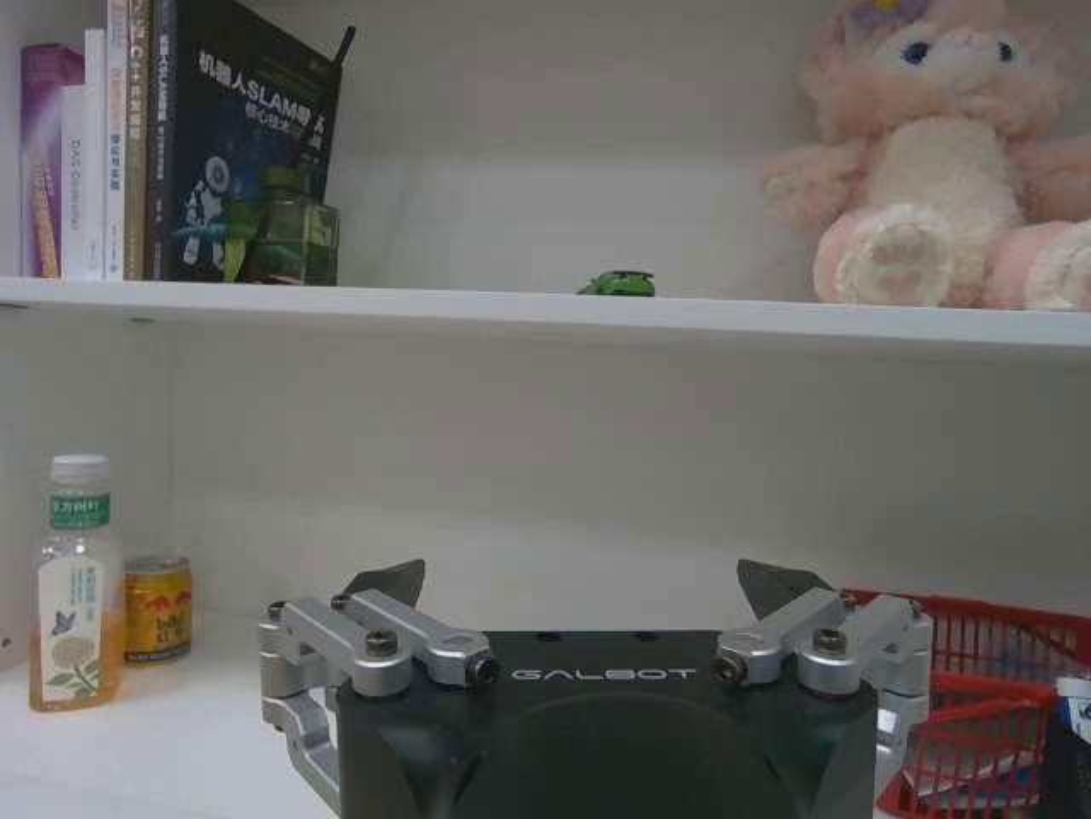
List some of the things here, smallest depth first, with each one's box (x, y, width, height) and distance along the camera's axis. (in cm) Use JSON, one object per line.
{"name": "red plastic basket", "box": [880, 595, 211, 224], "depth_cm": 43.7}
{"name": "green toy car", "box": [580, 271, 76, 26], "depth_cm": 45.1}
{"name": "pink plush toy", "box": [765, 0, 326, 311], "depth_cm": 45.7}
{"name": "plastic tea bottle", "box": [29, 456, 95, 256], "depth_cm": 53.3}
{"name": "white book", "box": [104, 0, 26, 282], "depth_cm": 54.0}
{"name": "white book", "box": [84, 29, 22, 251], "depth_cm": 55.2}
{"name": "white book", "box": [61, 85, 26, 195], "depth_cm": 56.0}
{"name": "purple book", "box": [20, 44, 64, 234], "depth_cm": 56.5}
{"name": "green glass bottle", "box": [227, 167, 112, 120], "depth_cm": 58.4}
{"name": "black book", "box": [147, 0, 194, 282], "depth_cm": 58.9}
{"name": "yellow drink can", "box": [126, 556, 67, 109], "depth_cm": 61.5}

